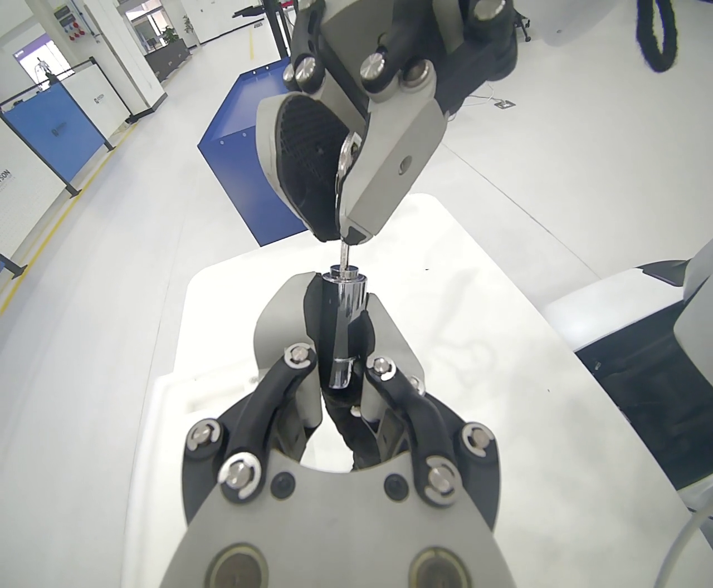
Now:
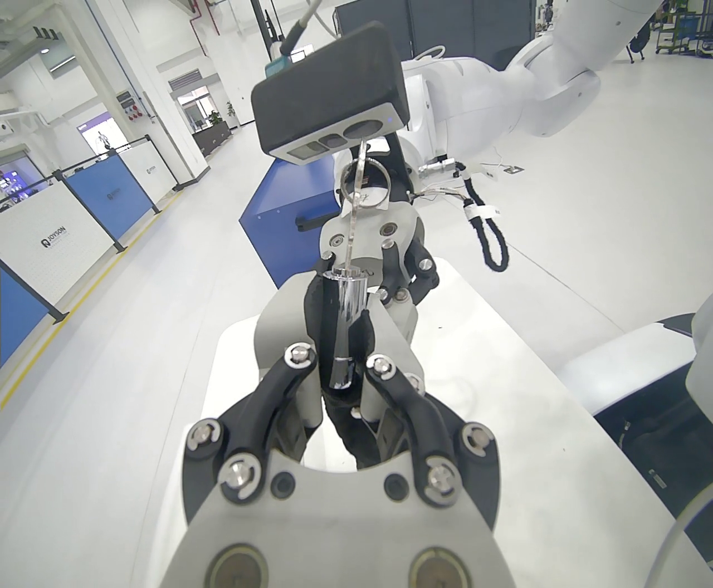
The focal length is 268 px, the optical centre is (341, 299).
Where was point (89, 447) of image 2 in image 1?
[68, 402]
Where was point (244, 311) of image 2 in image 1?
[214, 254]
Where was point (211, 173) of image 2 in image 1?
[169, 101]
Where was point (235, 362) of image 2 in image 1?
[207, 310]
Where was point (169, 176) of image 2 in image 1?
[121, 106]
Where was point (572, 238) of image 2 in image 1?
[558, 181]
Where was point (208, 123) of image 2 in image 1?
[162, 42]
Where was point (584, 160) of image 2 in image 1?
[577, 98]
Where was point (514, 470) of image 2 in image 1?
[498, 411]
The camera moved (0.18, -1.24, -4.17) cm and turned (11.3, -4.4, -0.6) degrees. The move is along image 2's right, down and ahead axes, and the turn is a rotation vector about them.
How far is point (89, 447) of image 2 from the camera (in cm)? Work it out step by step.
In image 1: (68, 402)
Lens distortion: too large to triangulate
Estimated depth ≈ 127.8 cm
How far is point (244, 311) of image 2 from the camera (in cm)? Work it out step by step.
In image 1: (214, 254)
Lens distortion: small
Corrected for the turn = (214, 254) rotated by (-11.3, 4.4, 0.6) degrees = (240, 307)
Disparity in x = 240 - 244 = -4 px, too small to triangulate
Estimated depth ≈ 177.8 cm
